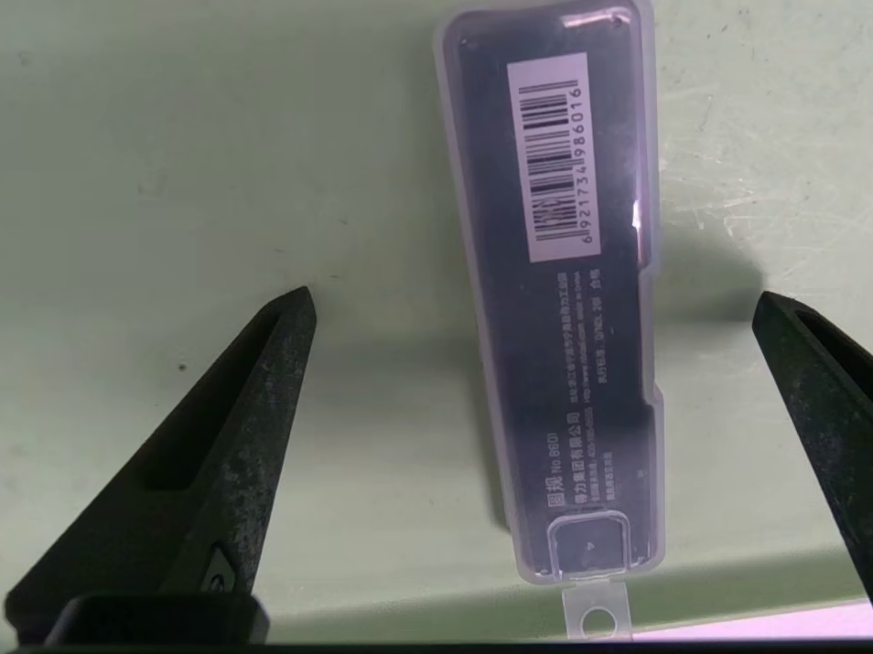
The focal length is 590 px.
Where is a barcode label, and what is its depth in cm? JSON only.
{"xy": [548, 80], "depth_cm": 9.6}
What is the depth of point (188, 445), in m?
0.081
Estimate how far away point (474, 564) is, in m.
0.157
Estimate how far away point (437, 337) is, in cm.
12.9
